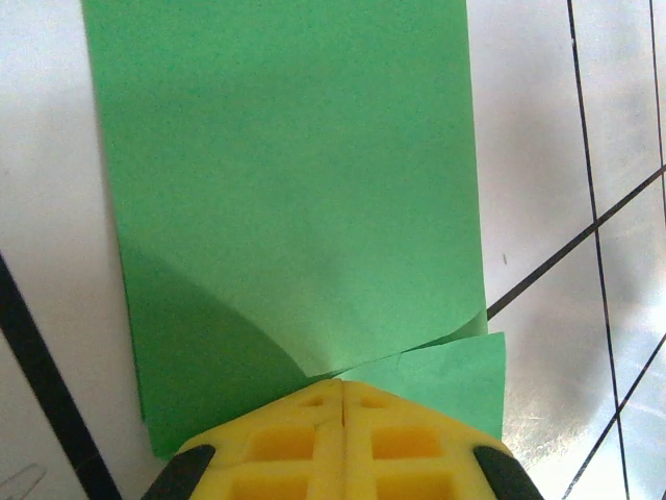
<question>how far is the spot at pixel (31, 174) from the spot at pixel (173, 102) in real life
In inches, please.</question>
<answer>1.0 inches</answer>
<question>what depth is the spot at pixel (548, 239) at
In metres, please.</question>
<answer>0.157 metres</answer>
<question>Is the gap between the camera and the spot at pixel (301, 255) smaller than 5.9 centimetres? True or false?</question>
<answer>false</answer>
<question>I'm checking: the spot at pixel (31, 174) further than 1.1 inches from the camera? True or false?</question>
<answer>true</answer>
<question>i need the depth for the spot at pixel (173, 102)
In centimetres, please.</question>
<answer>7.1 centimetres</answer>
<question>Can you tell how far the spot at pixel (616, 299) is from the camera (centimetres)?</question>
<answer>20.1 centimetres</answer>
